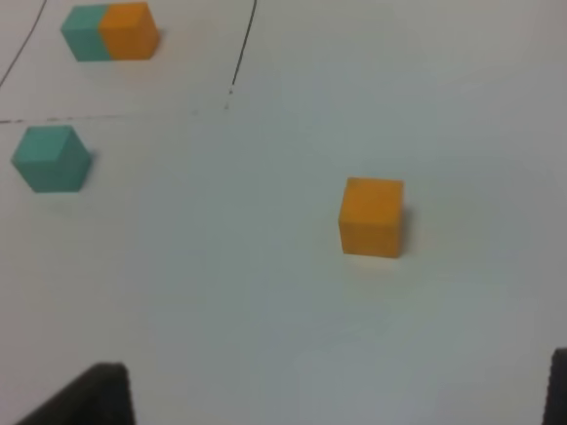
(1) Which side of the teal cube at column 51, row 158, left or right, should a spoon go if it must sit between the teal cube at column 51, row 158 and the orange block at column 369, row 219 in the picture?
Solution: Right.
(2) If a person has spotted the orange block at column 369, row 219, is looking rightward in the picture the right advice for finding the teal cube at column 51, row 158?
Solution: No.
